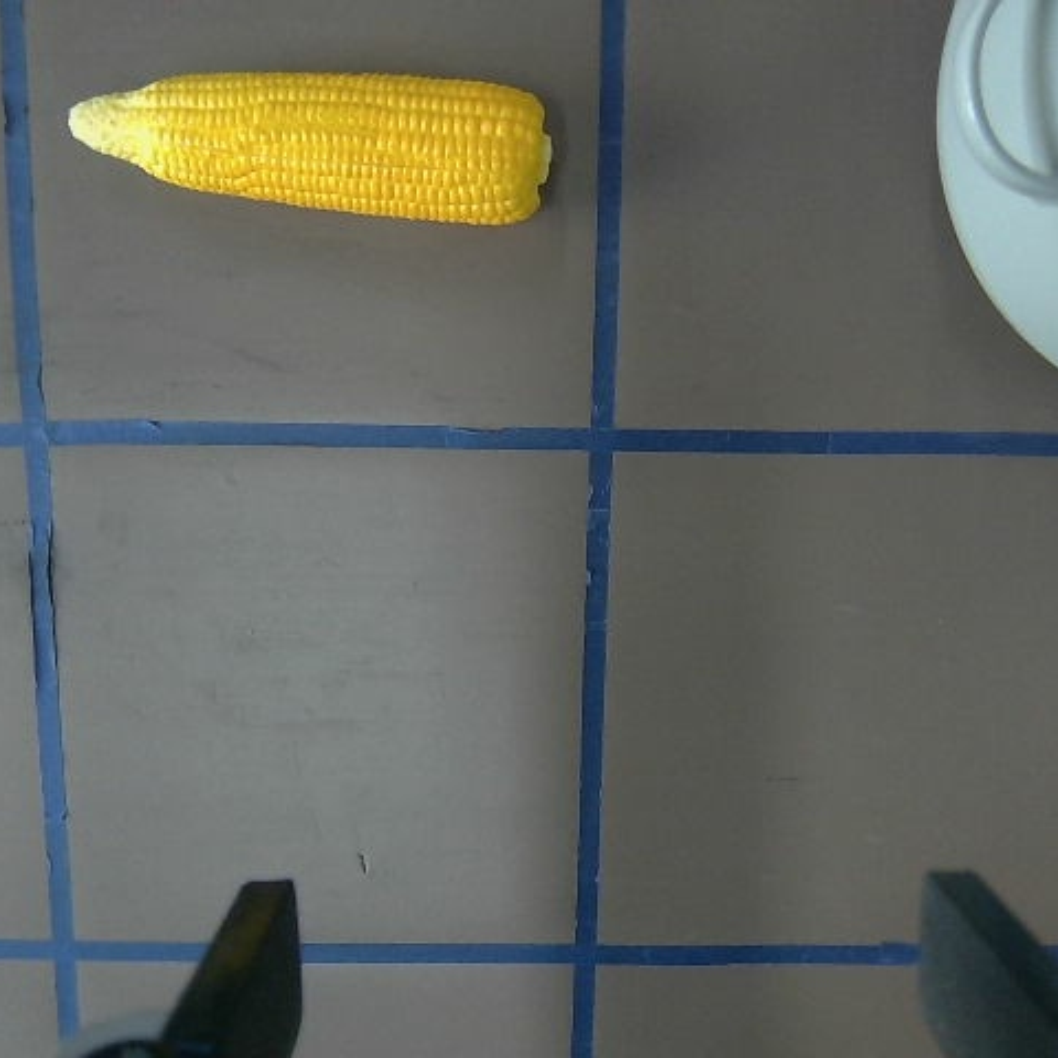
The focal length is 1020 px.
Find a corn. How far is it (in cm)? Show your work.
Location: (316, 146)
Endpoints: (69, 117), (552, 159)
Span in the image = sqrt((552 - 69)**2 + (159 - 117)**2) = 485 px
Real span ~ 18.5 cm
Depth = focal length * real span / span in the image = 1020 * 18.5 / 485 = 38.9 cm
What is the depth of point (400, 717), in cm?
45.2
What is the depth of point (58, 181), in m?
0.41
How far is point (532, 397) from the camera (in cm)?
43.0
